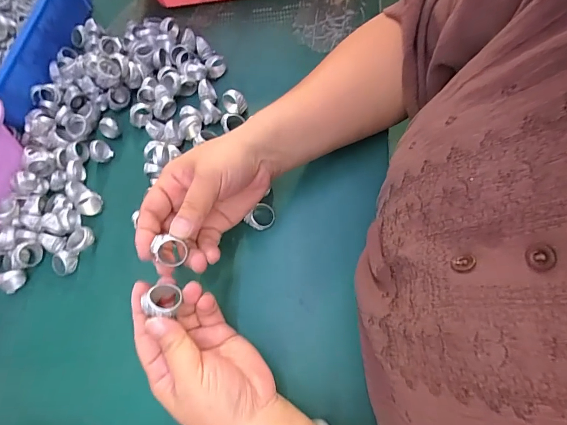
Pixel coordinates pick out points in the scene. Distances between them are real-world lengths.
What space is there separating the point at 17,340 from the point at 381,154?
1.358ft

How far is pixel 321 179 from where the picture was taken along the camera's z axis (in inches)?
14.13

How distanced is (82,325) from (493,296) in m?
0.354

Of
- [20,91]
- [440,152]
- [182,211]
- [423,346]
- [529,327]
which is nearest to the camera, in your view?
[529,327]

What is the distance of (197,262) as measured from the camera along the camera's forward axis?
26.0cm

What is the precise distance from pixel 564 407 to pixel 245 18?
476 millimetres

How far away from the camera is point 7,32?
41.8cm

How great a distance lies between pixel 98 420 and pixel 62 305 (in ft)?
0.386

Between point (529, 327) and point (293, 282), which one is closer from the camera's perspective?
point (529, 327)

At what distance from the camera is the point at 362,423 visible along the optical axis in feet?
0.902

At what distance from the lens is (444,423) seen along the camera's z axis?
188 mm

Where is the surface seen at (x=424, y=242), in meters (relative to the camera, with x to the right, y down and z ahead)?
(0.089, 0.019, 0.229)

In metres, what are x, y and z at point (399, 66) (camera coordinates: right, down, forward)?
(0.101, -0.128, 0.318)

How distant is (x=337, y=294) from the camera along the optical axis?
324 mm

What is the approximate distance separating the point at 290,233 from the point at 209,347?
0.440 ft

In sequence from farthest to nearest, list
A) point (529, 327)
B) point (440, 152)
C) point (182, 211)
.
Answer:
1. point (182, 211)
2. point (440, 152)
3. point (529, 327)

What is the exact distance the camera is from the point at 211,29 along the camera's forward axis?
1.478 ft

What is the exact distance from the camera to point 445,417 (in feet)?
0.618

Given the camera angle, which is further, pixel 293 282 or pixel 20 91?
pixel 20 91

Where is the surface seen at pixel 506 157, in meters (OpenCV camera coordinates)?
(0.117, -0.029, 0.194)

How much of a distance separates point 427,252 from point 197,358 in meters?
0.165

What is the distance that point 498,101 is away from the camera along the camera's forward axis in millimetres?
206

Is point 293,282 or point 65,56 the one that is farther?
point 65,56
